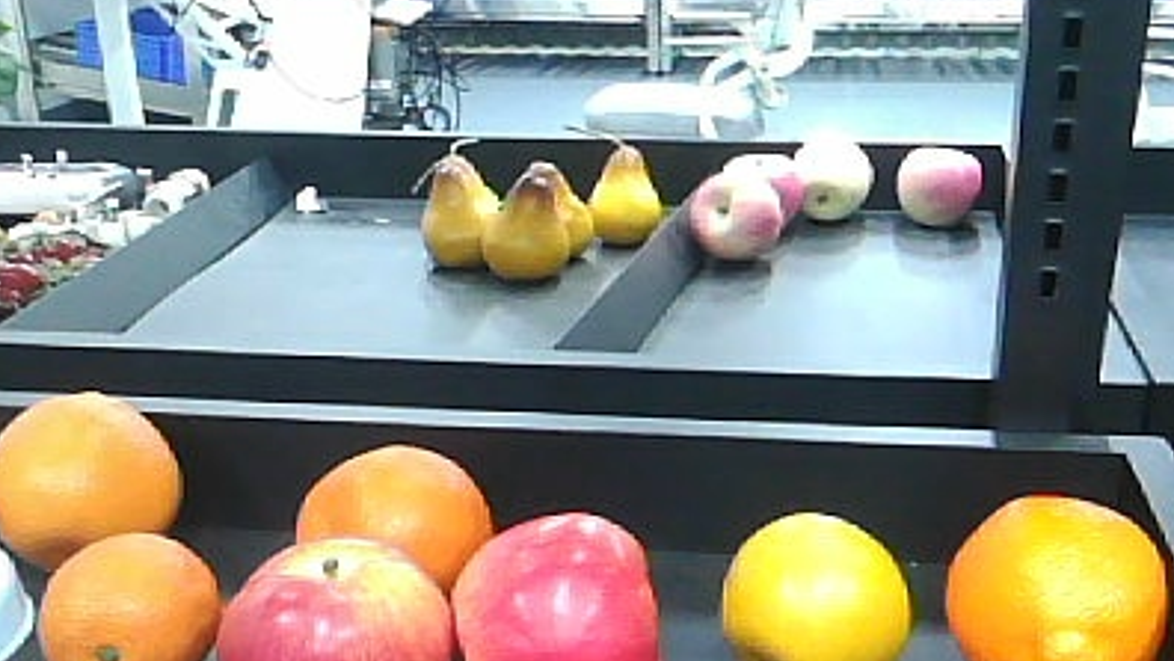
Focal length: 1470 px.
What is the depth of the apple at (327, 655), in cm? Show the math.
True size ≈ 9.1 cm
Edges: (217, 655), (452, 655)
Apparent size = 452 - 217 = 235 px
Distance = focal length × true size / apparent size = 1470 × 9.1 / 235 = 56.9 cm
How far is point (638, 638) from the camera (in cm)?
59.6
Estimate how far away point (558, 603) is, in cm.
58.4
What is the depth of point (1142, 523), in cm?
70.3
